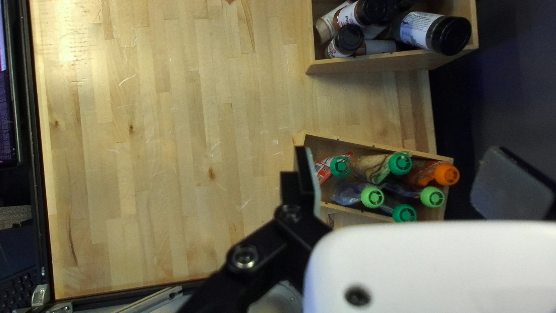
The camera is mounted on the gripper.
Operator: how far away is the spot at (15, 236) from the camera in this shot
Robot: 562 millimetres
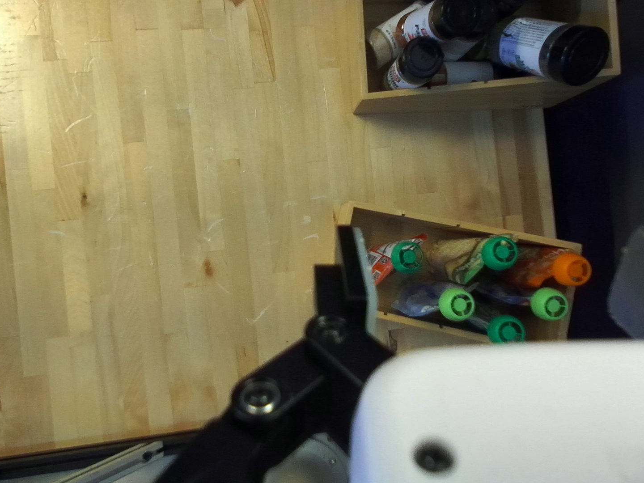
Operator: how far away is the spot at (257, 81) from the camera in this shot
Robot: 593 millimetres
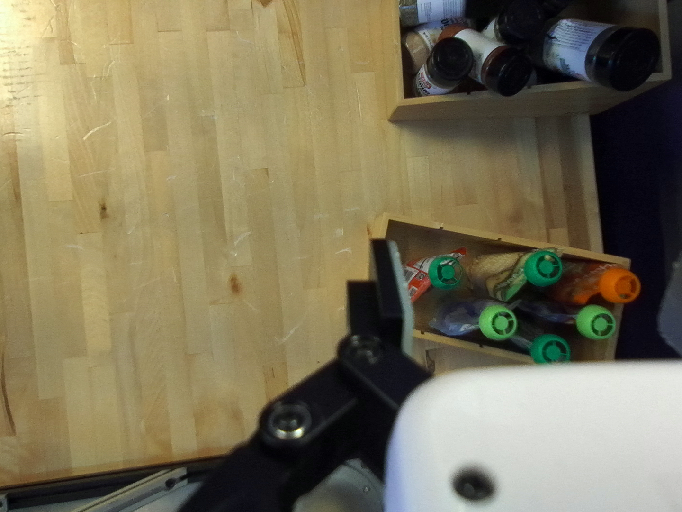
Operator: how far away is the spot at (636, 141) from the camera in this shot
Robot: 769 millimetres
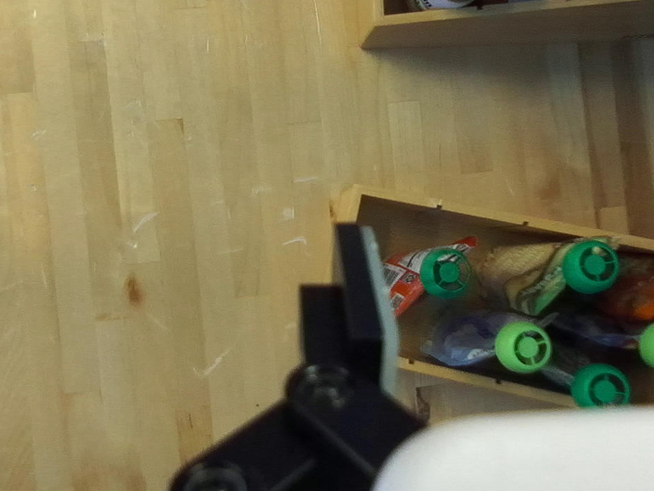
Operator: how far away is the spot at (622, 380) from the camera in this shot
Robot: 540 millimetres
